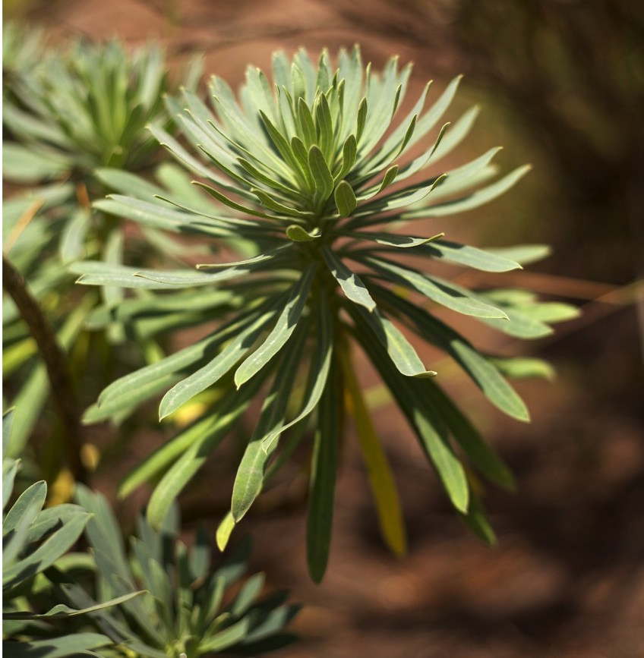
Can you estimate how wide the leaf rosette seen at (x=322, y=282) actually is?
16 centimetres
